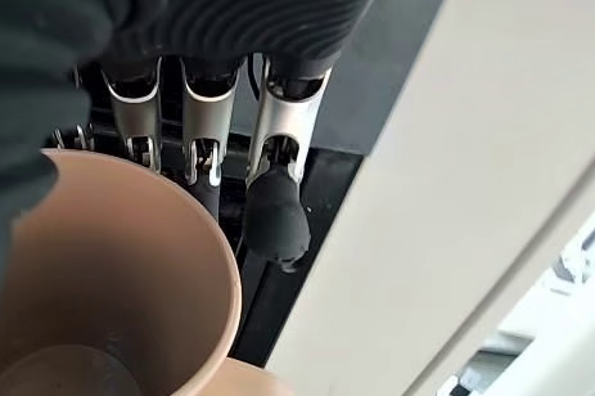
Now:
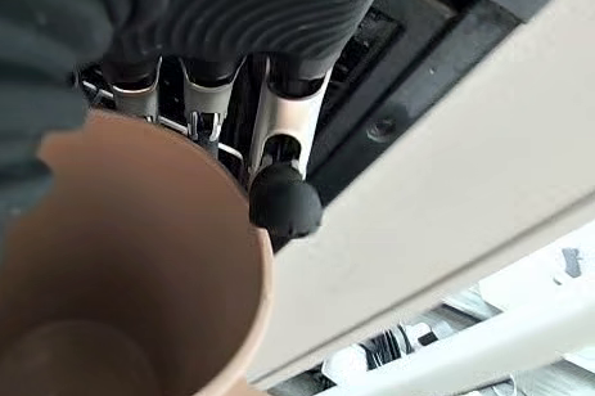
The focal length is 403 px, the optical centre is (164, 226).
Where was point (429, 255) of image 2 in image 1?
[400, 367]
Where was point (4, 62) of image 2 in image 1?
on the gripper
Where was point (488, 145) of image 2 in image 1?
[396, 268]
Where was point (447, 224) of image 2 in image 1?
[400, 337]
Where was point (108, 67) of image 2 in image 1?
on the gripper
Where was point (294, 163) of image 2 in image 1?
on the gripper
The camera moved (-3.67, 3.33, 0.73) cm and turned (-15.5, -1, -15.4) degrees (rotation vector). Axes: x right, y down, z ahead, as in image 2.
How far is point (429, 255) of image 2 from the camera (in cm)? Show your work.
In image 1: (400, 367)
Lens distortion: small
Corrected for the turn = (400, 367) rotated by (15.5, 1, 15.4) degrees = (363, 308)
Parallax in x = 363 − 429 = -66 px
Pixels from centre = 363 − 164 = 199 px
Depth = (focal length × move right − pixels from centre × move ahead) ÷ parallax = (403 × (-3.67) − 199 × 0.73) ÷ (-66) = (-1479.01 − 145.27) ÷ (-66) = -1624.28 ÷ (-66) = 24.6 cm
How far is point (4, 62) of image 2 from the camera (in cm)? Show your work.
In image 1: it moves with the camera, so can't triangulate
Depth ≈ 4.9 cm
